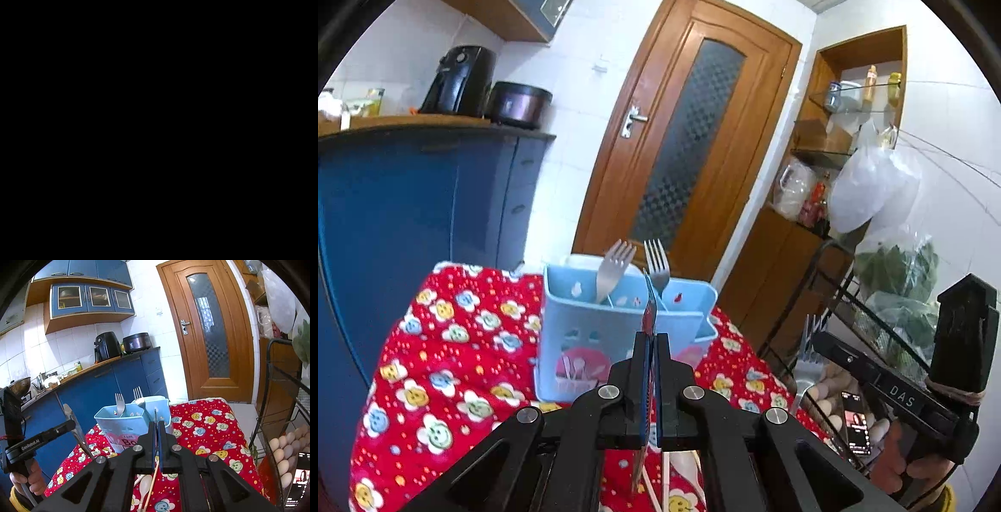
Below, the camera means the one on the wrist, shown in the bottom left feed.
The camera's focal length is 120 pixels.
Q: Is the white spoon @ (144, 485) less than 0.4 m out from the lens? Reply YES or NO.
A: YES
Q: How far is the knife @ (77, 427) from where the picture was taken (m)?
A: 0.172 m
Q: Does the gap between the lens and the chopstick @ (153, 481) exceed 0.1 m? Reply YES or NO.
A: YES
Q: i need the depth for the spot at (186, 322)
(in m)
A: 1.116 m
